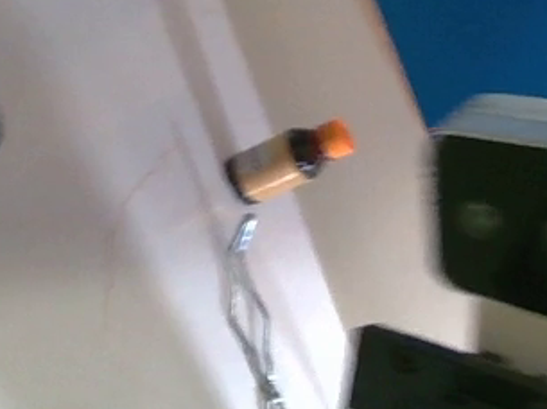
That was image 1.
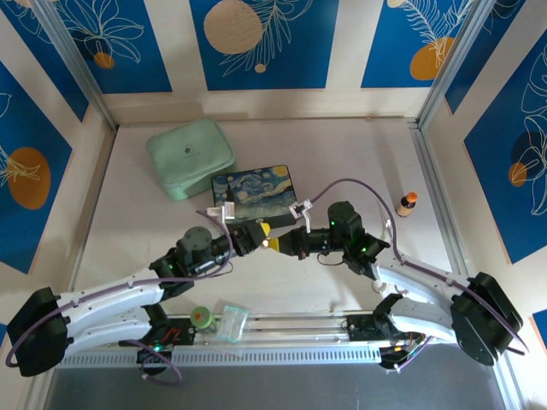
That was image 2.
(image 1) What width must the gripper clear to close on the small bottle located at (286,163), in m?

approx. 0.041 meters

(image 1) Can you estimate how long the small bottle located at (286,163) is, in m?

approx. 0.103 meters

